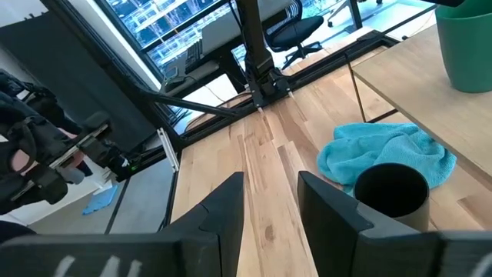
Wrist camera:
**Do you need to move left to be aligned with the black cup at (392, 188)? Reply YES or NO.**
NO

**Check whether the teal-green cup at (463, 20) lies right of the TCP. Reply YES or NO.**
YES

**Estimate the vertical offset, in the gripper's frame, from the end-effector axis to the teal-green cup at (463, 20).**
The gripper should go 80 mm up.

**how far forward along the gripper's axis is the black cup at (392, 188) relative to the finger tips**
179 mm more.

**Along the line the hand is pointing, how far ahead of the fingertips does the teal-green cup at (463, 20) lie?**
About 173 mm.

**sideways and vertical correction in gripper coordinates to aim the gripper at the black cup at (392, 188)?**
Move 173 mm right and 115 mm down.

